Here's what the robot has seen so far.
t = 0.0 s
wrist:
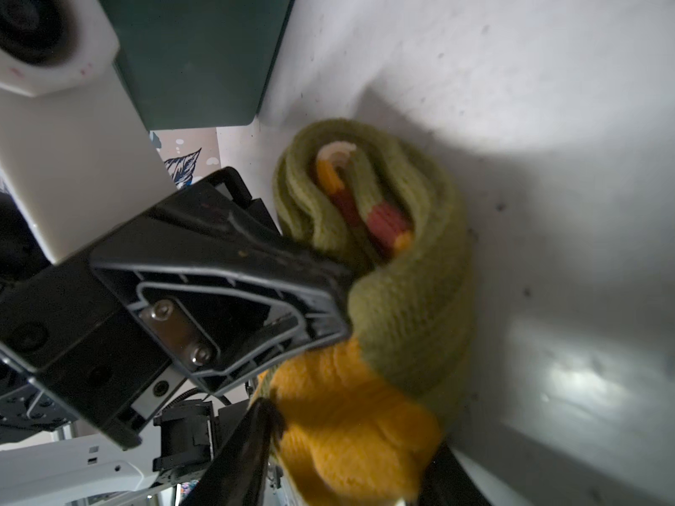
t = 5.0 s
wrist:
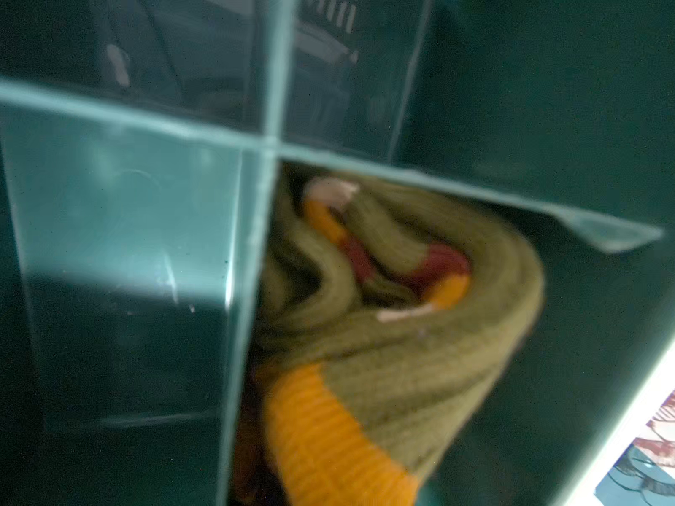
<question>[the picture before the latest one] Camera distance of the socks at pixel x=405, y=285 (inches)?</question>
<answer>2.2</answer>
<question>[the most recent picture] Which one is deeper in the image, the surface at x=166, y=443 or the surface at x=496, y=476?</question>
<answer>surface at x=166, y=443</answer>
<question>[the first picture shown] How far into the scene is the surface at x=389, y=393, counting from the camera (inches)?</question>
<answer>2.5</answer>
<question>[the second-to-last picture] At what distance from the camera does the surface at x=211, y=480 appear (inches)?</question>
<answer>2.4</answer>
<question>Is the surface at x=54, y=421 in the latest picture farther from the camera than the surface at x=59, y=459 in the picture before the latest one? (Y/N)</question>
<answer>N</answer>
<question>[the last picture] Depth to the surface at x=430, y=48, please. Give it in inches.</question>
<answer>3.8</answer>
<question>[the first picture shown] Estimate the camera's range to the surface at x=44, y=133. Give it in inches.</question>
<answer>3.3</answer>
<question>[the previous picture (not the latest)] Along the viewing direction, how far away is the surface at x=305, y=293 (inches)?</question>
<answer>2.5</answer>
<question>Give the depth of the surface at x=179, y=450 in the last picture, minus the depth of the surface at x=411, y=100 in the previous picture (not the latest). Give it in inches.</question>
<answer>1.5</answer>
